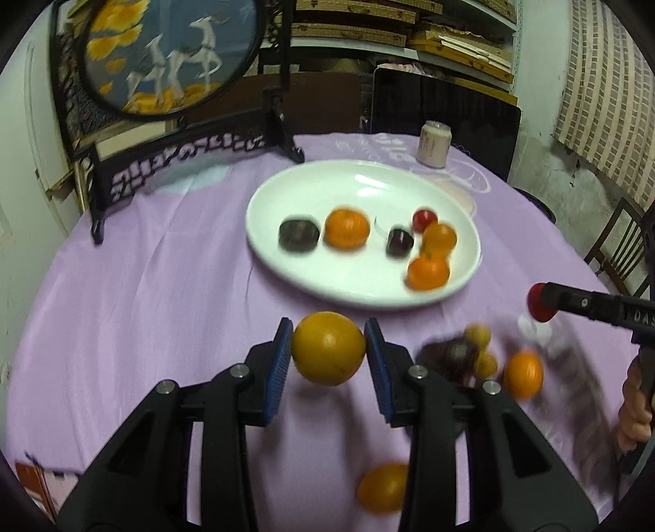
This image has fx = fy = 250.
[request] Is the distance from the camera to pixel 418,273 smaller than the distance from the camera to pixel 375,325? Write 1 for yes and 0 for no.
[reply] 0
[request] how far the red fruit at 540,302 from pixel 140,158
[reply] 0.525 m
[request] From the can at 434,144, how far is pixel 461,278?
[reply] 0.346 m
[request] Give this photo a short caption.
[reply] A gripper holds a small yellow-orange fruit in front of a white plate on a table with a purple cloth.
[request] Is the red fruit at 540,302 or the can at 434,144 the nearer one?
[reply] the red fruit
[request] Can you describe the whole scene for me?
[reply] Your gripper is holding a round yellow-orange fruit over a table with a light purple cloth, where a white oval plate holds small red, orange and dark fruits and a few more lie on the cloth. On the right, a hand holds a black tool that grips a small red fruit. Behind the plate are a round framed screen with white deer, a small pale container and a dark screen, with shelves of stacked items and a dark wooden chair further back.
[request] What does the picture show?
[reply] It shows your black gripper holding a round yellow-orange fruit over a purple-covered table, with a white plate of small red, orange and dark fruits beyond it and another gripping tool holding a small red fruit on the right.
